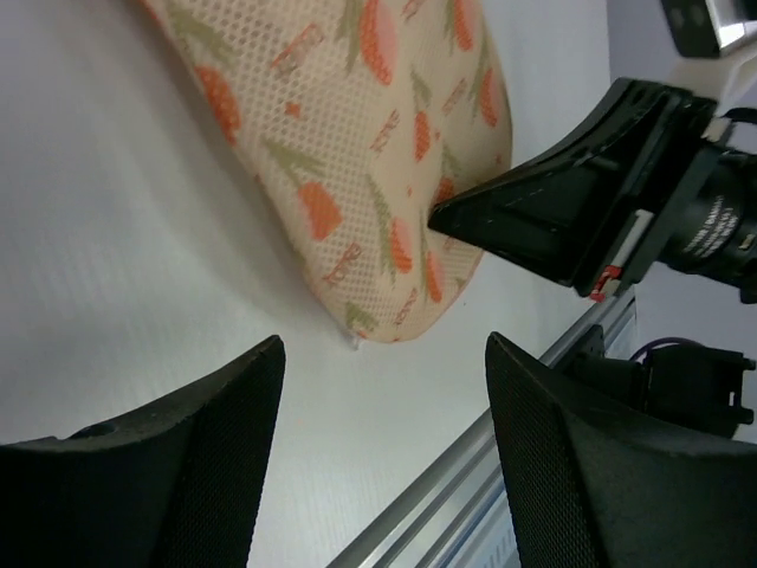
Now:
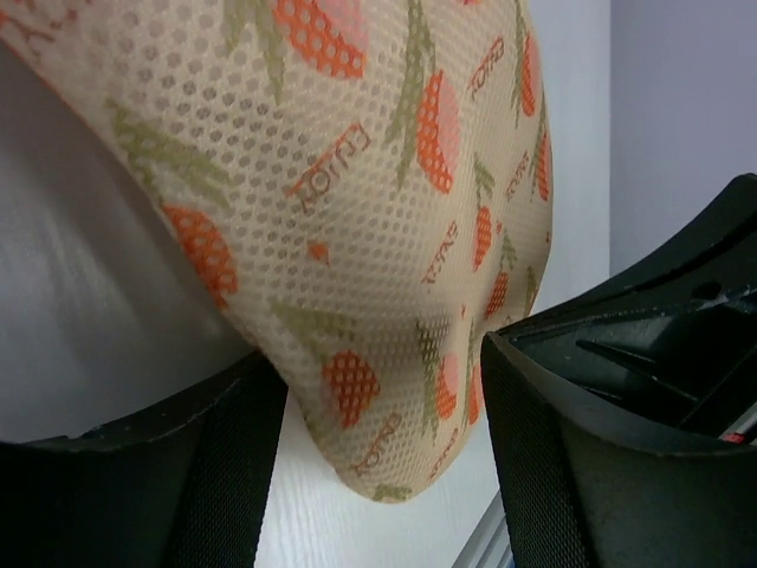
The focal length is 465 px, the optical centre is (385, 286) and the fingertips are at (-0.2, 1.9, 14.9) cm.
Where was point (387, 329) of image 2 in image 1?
[344, 176]
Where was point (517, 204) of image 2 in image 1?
[456, 121]
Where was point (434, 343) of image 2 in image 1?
[385, 200]
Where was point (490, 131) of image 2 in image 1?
[424, 52]
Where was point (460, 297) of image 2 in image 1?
[406, 178]
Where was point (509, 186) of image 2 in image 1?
[446, 103]
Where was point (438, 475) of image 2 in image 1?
[404, 330]
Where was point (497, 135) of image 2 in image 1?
[431, 57]
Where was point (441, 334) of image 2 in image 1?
[391, 197]
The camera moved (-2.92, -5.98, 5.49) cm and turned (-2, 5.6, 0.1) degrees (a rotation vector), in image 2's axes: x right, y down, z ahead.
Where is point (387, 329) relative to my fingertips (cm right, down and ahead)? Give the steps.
Match in image 1: (344, 176)
Lens distortion: small
With the camera's turn undone = (344, 176) rotated by (2, -5.6, -0.1) degrees = (297, 157)
Parallax in y = 157 − 329 = -172 px
Pixels from centre = 157 − 286 = -129 px
Depth = (focal length × move down − pixels from centre × move ahead) / parallax = (465 × (-5.98) − (-129) × 5.49) / (-172) = (-2780.7 − (-708.21)) / (-172) = -2072.49 / (-172) = 12.0 cm
Right of the camera = (x − centre x) × depth / focal length = (387 − 385) × 12.0 / 465 = 0.1 cm
Down from the camera = (y − centre y) × depth / focal length = (329 − 286) × 12.0 / 465 = 1.1 cm
Offset = (right, down, depth) − fingertips = (0.1, 1.1, 12.0) − (-0.2, 1.9, 14.9) = (0.3, -0.8, -2.9) cm
Between the fingers? no
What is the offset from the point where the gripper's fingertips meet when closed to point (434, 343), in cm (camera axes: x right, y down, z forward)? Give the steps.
Match in image 1: (385, 200)
Lens distortion: small
With the camera's turn undone = (385, 200) rotated by (2, -5.6, -0.1) degrees = (339, 183)
Parallax in y = 183 − 343 = -160 px
Pixels from centre = 183 − 286 = -103 px
Depth = (focal length × move down − pixels from centre × move ahead) / parallax = (465 × (-5.98) − (-103) × 5.49) / (-160) = (-2780.7 − (-565.47)) / (-160) = -2215.23 / (-160) = 13.8 cm
Right of the camera = (x − centre x) × depth / focal length = (434 − 385) × 13.8 / 465 = 1.5 cm
Down from the camera = (y − centre y) × depth / focal length = (343 − 286) × 13.8 / 465 = 1.7 cm
Offset = (right, down, depth) − fingertips = (1.5, 1.7, 13.8) − (-0.2, 1.9, 14.9) = (1.7, -0.2, -1.1) cm
Between the fingers? yes
